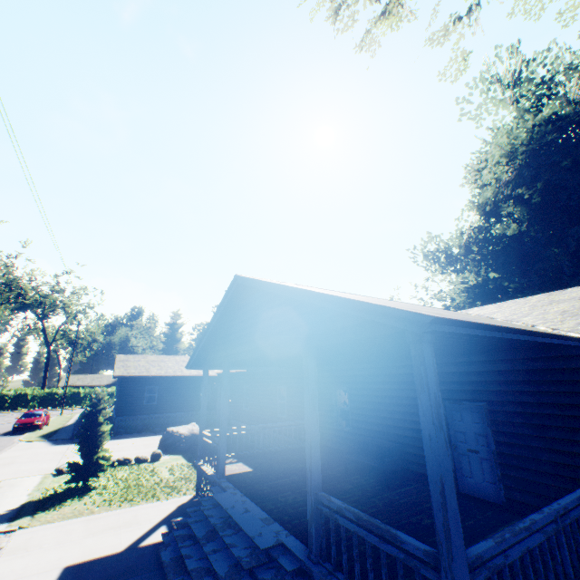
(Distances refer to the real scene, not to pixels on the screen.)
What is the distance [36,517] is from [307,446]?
389 inches

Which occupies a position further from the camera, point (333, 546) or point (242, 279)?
point (242, 279)

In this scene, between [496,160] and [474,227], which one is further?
[474,227]

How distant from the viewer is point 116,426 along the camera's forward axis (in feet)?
81.4

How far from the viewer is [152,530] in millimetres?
8008

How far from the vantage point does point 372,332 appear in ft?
14.0

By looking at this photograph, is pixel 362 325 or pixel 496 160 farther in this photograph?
pixel 496 160

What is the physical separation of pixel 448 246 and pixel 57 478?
97.3 ft

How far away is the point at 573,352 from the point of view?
19.8 feet

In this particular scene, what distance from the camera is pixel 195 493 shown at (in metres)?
10.6

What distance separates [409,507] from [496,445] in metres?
2.57

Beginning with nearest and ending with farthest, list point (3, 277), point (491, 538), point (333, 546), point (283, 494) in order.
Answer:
point (491, 538), point (333, 546), point (283, 494), point (3, 277)

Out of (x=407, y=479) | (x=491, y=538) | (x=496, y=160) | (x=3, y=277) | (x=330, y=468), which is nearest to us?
(x=491, y=538)

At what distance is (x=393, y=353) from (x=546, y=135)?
21838 millimetres

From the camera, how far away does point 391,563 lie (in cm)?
477

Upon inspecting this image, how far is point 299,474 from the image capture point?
9297 millimetres

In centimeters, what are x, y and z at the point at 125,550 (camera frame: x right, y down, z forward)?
(-402, 637, 709)

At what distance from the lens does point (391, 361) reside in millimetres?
9953

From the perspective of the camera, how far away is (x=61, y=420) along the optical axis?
104ft

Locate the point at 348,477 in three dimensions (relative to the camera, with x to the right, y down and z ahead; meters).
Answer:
(1.80, 5.78, 8.95)

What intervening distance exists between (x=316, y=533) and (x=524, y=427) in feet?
17.3

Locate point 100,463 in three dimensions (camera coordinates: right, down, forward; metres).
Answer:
(-7.55, 6.90, 11.53)

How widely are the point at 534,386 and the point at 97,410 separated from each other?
14.9 metres
